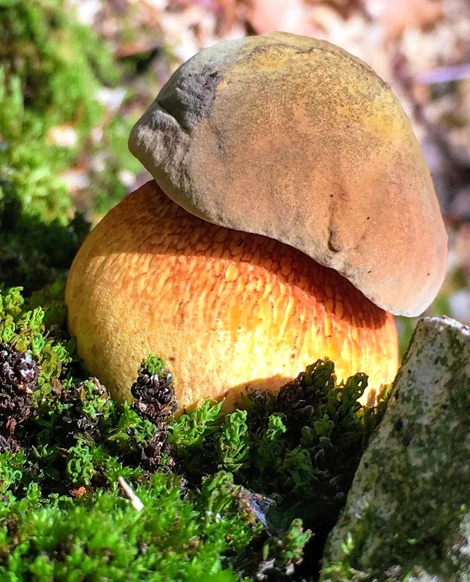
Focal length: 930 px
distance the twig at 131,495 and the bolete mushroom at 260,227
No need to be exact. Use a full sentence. In the real scene, the twig at 131,495 and the bolete mushroom at 260,227 are separated by 54 mm, point to point.
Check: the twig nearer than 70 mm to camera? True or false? false
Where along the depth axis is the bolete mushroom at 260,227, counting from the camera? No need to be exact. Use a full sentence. Measured from the camera, the bolete mushroom at 260,227 is 174 mm away.
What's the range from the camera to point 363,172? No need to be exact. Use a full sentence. From the viewpoint of this photo, point 363,172 is 176 mm away.
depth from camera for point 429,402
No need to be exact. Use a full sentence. Point 429,402 sits 164 mm from the camera.
